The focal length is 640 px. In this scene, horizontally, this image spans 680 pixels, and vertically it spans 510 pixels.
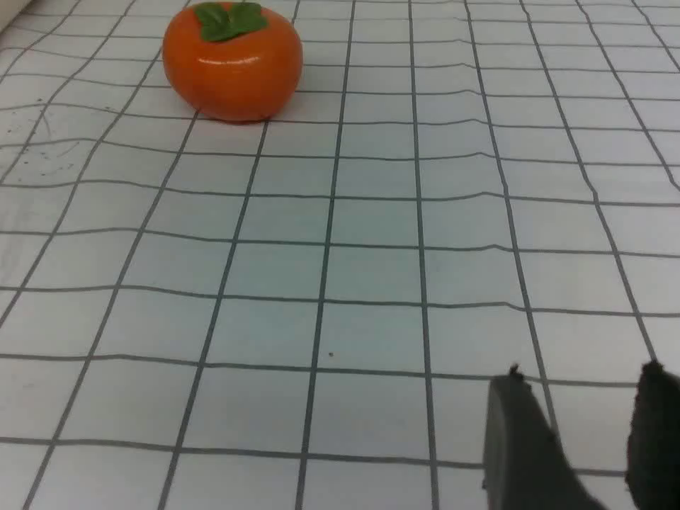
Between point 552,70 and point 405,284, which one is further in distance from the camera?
point 552,70

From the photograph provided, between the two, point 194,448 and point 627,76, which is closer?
point 194,448

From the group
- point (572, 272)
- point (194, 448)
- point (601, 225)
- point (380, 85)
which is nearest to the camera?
point (194, 448)

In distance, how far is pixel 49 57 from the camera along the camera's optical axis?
1.573 ft

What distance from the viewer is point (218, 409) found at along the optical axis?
10.05 inches

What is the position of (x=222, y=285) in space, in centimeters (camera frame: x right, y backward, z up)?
(-5.7, -30.7, -1.5)

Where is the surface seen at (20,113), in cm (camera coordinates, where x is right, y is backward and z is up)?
(-20.9, -42.1, 9.2)

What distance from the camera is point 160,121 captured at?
16.43 inches

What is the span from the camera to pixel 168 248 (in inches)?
12.84

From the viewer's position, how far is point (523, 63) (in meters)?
0.47

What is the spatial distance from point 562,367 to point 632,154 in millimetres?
173

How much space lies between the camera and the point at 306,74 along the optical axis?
46.4cm

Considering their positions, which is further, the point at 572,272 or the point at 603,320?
the point at 572,272

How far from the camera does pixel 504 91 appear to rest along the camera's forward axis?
0.44 metres

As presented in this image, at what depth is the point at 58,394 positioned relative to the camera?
10.28 inches

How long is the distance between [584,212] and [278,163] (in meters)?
0.17

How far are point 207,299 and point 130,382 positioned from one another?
0.174 feet

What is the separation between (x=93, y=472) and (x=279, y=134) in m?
0.24

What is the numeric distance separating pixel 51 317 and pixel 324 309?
0.12 meters

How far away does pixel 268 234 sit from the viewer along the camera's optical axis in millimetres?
335

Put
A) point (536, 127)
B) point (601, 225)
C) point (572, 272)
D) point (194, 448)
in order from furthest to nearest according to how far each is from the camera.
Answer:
point (536, 127) → point (601, 225) → point (572, 272) → point (194, 448)

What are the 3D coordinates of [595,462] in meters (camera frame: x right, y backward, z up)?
(0.094, -0.239, -0.077)
